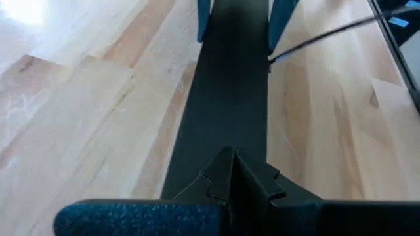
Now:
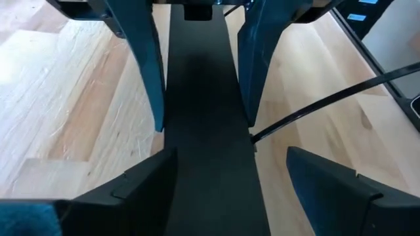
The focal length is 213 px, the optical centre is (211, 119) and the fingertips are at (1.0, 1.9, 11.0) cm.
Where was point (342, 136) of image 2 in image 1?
[348, 104]
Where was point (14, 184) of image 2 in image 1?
[76, 70]
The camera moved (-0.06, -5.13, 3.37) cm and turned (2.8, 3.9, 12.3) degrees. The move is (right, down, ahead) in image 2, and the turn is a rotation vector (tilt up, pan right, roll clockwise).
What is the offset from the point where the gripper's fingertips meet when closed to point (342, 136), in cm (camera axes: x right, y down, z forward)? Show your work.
In image 1: (348, 104)
Lens distortion: small
With the camera's turn undone = (348, 104) rotated by (-2.8, -3.9, -12.3) degrees = (323, 89)
Parallax in y = 89 - 136 = -47 px
Pixels from centre = 89 - 119 = -30 px
Depth = (focal length * move down - pixels from centre * move ahead) / parallax = (213 * (-5.13) - (-30) * 3.37) / (-47) = (-1092.69 - (-101.1)) / (-47) = -991.59 / (-47) = 21.1 cm
Right of the camera ≈ 13.2 cm
Down from the camera ≈ 1.6 cm
From the fingertips = (right, down, depth) - fingertips = (13.2, 1.6, 21.1) - (1.0, 1.9, 11.0) = (12.2, -0.3, 10.1) cm
Would the fingertips close on that exact spot? no
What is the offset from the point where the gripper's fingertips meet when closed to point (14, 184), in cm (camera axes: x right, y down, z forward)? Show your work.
In image 1: (76, 70)
Lens distortion: small
With the camera's turn undone = (76, 70) rotated by (-2.8, -3.9, -12.3) degrees = (49, 111)
Parallax in y = 111 - 184 = -73 px
Pixels from centre = 111 - 119 = -8 px
Depth = (focal length * move down - pixels from centre * move ahead) / parallax = (213 * (-5.13) - (-8) * 3.37) / (-73) = (-1092.69 - (-26.96)) / (-73) = -1065.73 / (-73) = 14.6 cm
Right of the camera ≈ -13.7 cm
Down from the camera ≈ 4.5 cm
From the fingertips = (right, down, depth) - fingertips = (-13.7, 4.5, 14.6) - (1.0, 1.9, 11.0) = (-14.7, 2.6, 3.6) cm
Would the fingertips close on that exact spot? no
